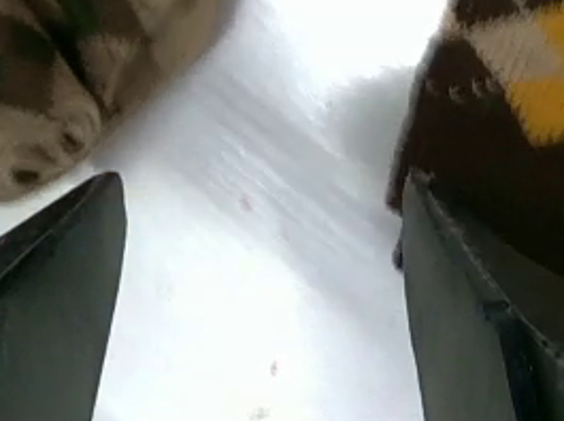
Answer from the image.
camera distance: the spot at pixel (124, 292) less than the spot at pixel (396, 305)?
A: Yes
B: No
=> B
I'm trying to tell which is farther from the camera, the spot at pixel (90, 234) or the spot at pixel (30, 88).
A: the spot at pixel (30, 88)
B: the spot at pixel (90, 234)
=> A
Tell me how far into the scene the spot at pixel (545, 247) sits, measured from the camera.
A: 4 in
B: 6 in
C: 9 in
=> B
Length of the straight line joining the spot at pixel (545, 247) and the spot at pixel (396, 305)?
A: 2 in
B: 4 in
C: 18 in
D: 8 in
=> A
Give me the range from the camera to the spot at pixel (448, 388).
A: 3 in
B: 4 in
C: 6 in
D: 2 in
=> B
What's the camera's distance to the spot at pixel (45, 258)?
A: 2 in
B: 4 in
C: 6 in
D: 3 in
=> B
If you stretched a string from the spot at pixel (448, 388) straight to the spot at pixel (45, 258), how long would it be?
A: 4 in
B: 12 in
C: 7 in
D: 2 in
=> D
